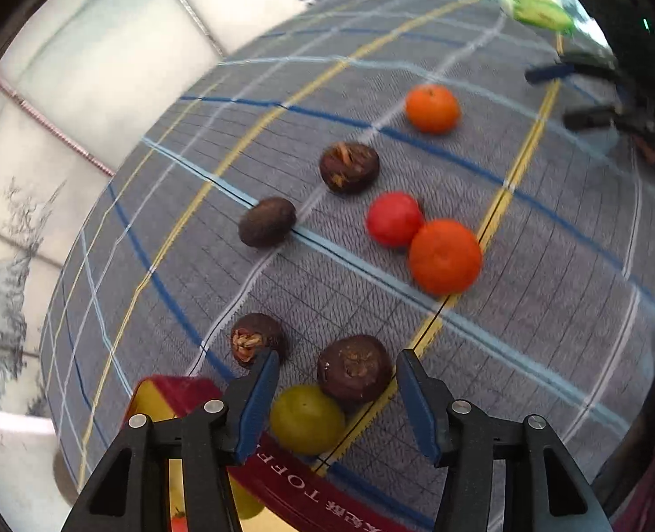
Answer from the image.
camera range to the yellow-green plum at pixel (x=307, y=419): 106 mm
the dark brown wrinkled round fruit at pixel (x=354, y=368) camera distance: 115 mm
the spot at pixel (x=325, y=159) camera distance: 166 mm
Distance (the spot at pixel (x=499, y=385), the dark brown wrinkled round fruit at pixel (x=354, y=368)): 78 mm
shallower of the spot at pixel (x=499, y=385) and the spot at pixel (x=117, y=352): the spot at pixel (x=499, y=385)
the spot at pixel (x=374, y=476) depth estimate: 110 mm
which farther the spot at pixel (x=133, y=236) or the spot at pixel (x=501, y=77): the spot at pixel (x=133, y=236)
